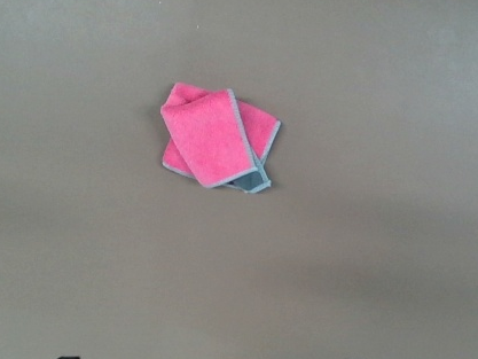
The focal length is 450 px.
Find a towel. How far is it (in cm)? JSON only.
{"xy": [221, 141], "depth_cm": 51.1}
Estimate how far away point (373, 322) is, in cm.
61.9
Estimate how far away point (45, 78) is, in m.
0.522
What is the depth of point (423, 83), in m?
0.532
